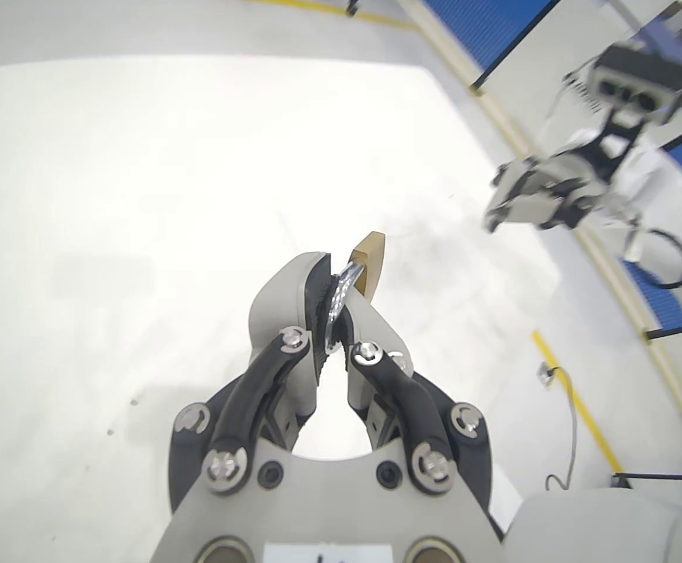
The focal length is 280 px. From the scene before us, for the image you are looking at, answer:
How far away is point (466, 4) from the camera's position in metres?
2.392

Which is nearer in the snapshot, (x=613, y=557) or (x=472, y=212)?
(x=613, y=557)

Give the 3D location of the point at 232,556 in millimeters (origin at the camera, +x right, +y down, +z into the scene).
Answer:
(-20, 51, 49)

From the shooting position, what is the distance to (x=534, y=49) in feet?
7.413

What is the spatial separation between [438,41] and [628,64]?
3420 mm

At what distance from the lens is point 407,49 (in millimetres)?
2263

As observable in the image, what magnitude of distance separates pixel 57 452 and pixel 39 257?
14.7 cm

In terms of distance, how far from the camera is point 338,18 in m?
1.929

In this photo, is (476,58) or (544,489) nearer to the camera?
(544,489)

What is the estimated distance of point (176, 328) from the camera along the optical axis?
238 millimetres

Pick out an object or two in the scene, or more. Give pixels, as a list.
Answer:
- silver shackle [342,287]

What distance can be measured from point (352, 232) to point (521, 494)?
1.626m

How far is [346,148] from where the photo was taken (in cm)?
41.9

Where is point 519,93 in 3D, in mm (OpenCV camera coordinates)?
(1654, -1739, 2503)

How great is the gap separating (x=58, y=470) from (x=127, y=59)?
1.338 ft

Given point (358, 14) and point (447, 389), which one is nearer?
point (447, 389)

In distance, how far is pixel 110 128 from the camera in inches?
10.44

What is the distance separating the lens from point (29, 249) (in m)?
0.204
